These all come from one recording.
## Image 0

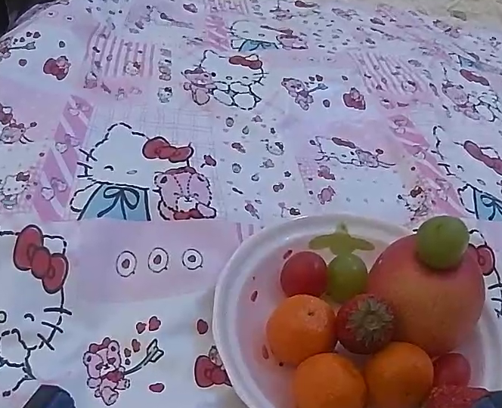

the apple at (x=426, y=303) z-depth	0.25 m.
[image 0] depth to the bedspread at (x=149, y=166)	0.37 m.
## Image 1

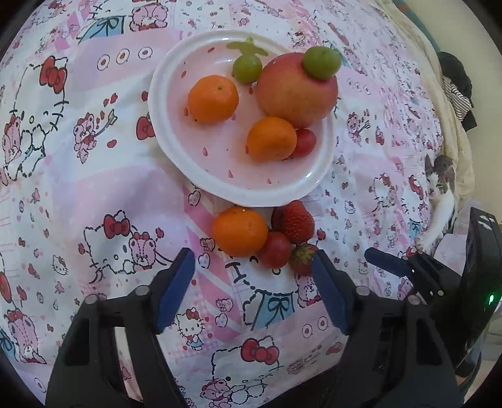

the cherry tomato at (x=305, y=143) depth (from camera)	0.18 m.
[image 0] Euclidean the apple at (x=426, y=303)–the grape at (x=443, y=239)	0.04 m.
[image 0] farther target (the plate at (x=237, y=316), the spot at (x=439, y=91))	The spot at (x=439, y=91).
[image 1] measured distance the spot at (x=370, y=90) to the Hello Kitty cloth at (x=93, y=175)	0.39 m.
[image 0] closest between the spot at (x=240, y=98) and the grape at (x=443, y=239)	The grape at (x=443, y=239).
